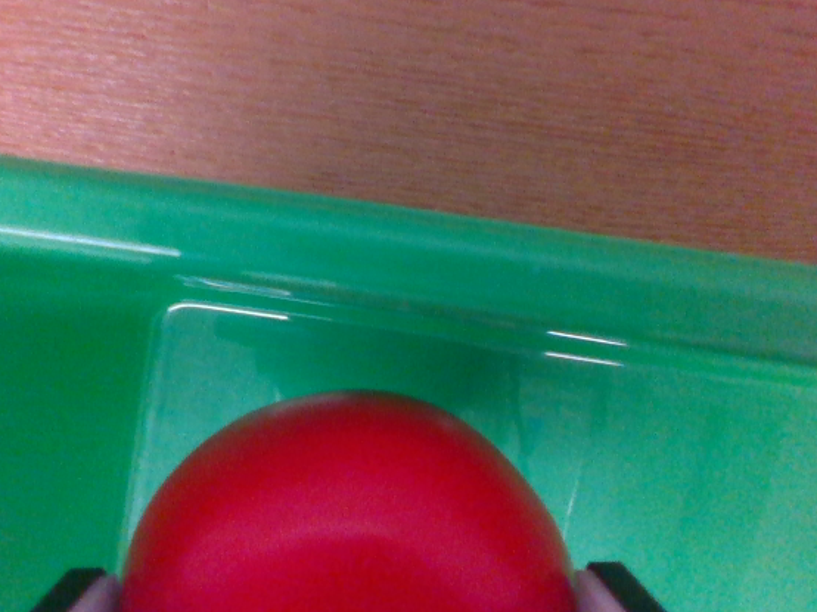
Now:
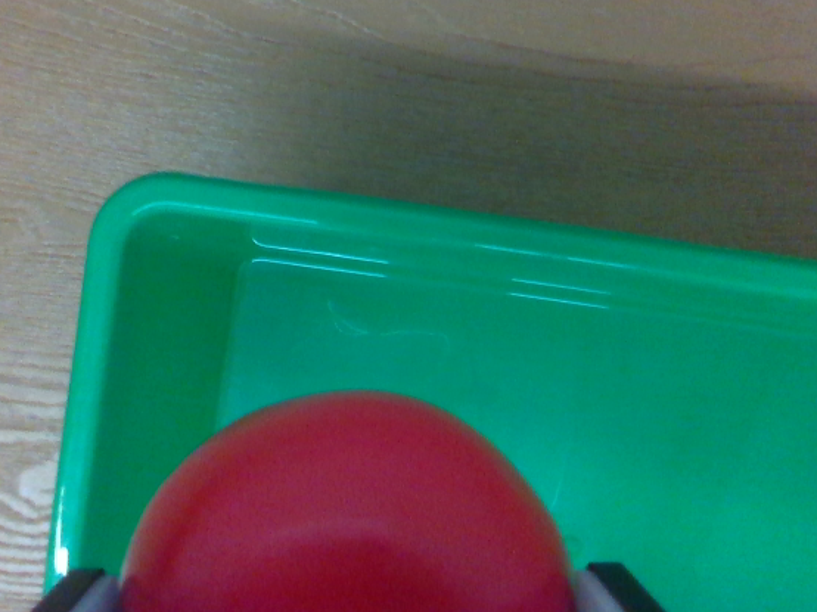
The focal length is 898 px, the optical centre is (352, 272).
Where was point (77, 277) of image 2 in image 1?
out of view
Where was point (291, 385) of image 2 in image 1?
hidden
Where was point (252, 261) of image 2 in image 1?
[176, 306]
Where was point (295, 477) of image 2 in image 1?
moved
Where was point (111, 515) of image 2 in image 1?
out of view
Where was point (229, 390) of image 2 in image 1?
[137, 519]
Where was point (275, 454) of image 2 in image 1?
moved
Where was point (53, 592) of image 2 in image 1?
on the gripper
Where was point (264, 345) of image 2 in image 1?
[196, 446]
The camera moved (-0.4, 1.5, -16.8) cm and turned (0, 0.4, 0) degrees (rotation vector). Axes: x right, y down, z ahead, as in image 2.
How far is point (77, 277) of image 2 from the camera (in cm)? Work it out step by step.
In image 1: out of view, so can't triangulate
Depth by eye ≈ 42.7 cm
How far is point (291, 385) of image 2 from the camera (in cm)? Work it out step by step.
In image 1: hidden, so can't triangulate
Depth by eye ≈ 42.3 cm
